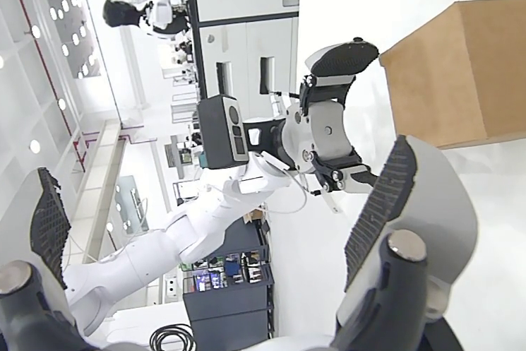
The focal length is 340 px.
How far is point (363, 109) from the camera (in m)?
0.48
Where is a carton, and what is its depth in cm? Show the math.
Location: (493, 74)
Opposite edges: (472, 1), (498, 142)
Size in the image = sqrt((498 - 472)^2 + (142 - 1)^2) = 143 px
True size ≈ 8.5 cm
Distance = focal length * true size / size in the image = 340 * 8.5 / 143 = 20.2 cm
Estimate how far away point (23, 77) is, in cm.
520.3
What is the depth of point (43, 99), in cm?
572.2
